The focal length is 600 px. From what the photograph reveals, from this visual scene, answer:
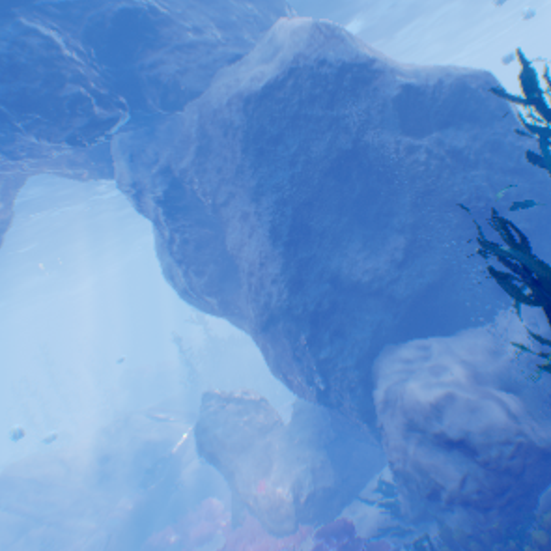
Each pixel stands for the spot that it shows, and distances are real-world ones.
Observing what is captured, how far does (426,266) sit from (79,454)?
22883 mm

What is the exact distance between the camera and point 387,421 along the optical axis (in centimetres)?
1127

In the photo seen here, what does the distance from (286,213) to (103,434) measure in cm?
2235

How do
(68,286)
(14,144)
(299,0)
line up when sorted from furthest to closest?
(68,286)
(299,0)
(14,144)

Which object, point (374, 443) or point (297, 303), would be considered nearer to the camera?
point (297, 303)

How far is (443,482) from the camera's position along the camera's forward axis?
9.93 metres

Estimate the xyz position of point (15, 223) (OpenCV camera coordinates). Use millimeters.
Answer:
(-11603, -2550, 27543)

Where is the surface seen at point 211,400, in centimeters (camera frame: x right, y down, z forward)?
(-173, 338, 1763)

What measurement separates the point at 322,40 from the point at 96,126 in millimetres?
4845

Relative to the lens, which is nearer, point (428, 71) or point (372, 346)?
point (428, 71)

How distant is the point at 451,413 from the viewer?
9751 millimetres

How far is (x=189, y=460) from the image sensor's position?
2488 centimetres

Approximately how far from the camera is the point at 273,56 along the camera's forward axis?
11973mm

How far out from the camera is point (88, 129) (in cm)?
1193

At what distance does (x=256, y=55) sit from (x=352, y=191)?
354 cm

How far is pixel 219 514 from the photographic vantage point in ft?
71.0

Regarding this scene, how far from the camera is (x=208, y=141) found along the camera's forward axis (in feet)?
41.5

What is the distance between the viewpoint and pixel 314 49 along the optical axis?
11073 millimetres

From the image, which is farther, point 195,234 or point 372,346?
point 195,234

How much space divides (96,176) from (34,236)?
17990 millimetres

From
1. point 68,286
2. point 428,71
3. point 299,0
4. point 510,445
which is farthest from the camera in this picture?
point 68,286

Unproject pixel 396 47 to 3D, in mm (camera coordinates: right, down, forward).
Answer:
(7096, -13350, 32956)

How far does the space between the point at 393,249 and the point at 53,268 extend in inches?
1524
